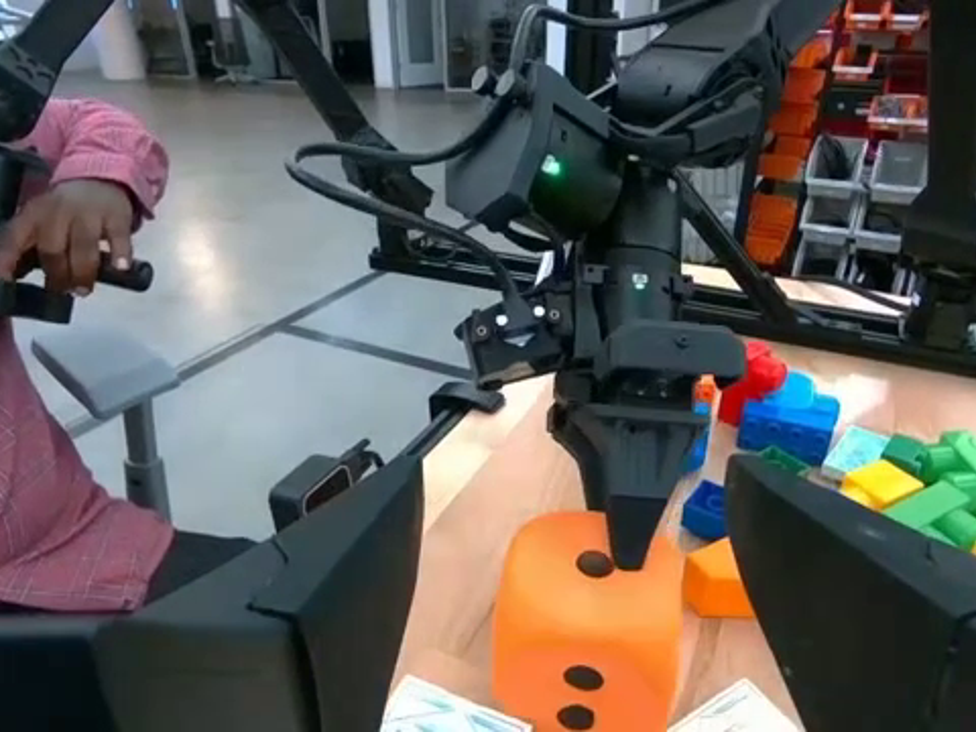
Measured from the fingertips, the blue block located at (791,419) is 42.0 cm away.
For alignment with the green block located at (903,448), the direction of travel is right.
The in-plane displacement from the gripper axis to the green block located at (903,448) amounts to 26.1 cm right and 15.4 cm down.
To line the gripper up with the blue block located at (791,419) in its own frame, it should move 19.6 cm right and 14.7 cm down.
